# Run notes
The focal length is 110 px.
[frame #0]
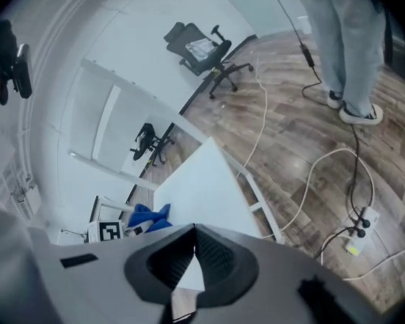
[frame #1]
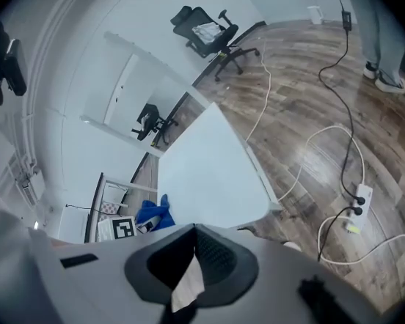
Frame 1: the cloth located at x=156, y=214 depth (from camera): 32.3 centimetres.
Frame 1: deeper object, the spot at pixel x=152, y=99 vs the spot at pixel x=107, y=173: The spot at pixel x=107, y=173.
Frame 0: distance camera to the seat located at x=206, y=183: 29.3 centimetres.
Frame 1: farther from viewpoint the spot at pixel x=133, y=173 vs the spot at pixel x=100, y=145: The spot at pixel x=133, y=173.
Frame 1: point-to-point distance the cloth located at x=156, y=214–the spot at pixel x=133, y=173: 298.7 centimetres.
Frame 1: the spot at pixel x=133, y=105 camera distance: 34.0 centimetres.
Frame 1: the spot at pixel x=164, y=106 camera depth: 205.4 centimetres.
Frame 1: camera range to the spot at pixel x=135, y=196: 223.1 centimetres.
